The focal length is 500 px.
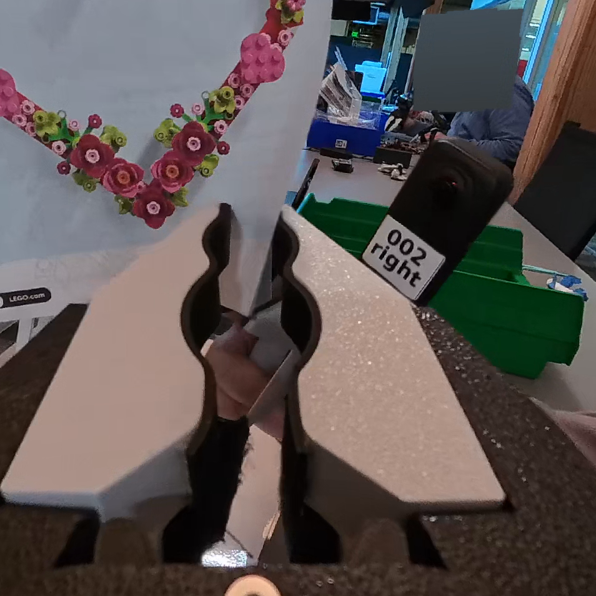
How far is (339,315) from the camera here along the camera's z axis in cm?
9.5

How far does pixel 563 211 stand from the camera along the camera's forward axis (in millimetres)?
1277

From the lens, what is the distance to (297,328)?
4.15 inches

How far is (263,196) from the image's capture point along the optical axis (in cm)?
13.3

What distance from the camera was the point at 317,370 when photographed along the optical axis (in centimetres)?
8.4

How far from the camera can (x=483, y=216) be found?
247mm

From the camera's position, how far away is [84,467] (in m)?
0.07

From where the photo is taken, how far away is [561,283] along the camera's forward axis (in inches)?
36.42

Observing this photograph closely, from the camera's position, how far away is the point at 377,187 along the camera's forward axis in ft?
4.79
